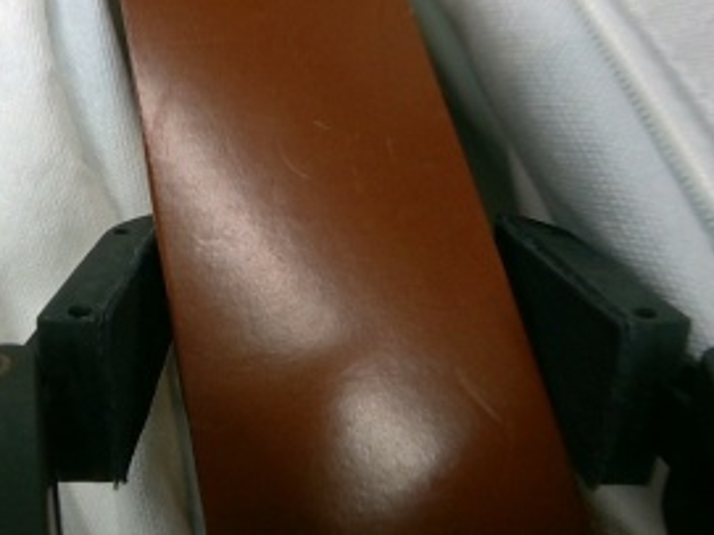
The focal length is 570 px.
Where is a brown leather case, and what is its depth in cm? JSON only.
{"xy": [372, 422], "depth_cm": 7.7}
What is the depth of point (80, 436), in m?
0.071
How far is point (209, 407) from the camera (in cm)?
7.6
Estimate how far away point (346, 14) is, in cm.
9.3
